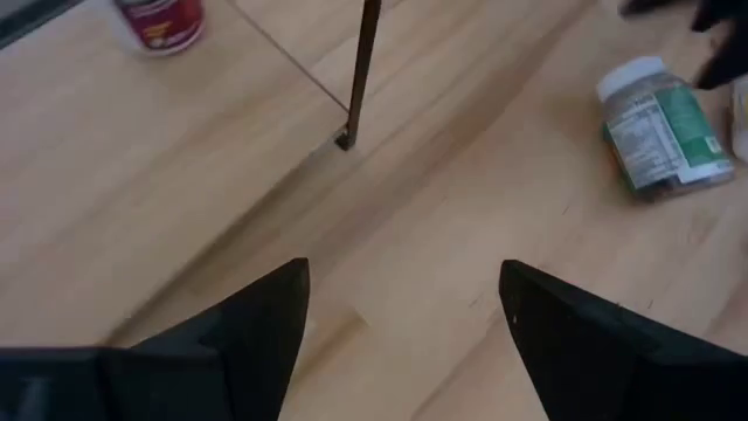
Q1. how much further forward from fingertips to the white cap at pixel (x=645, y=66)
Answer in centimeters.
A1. Roughly 22.7cm.

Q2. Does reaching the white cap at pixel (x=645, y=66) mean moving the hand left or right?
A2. Pretty sure it's right.

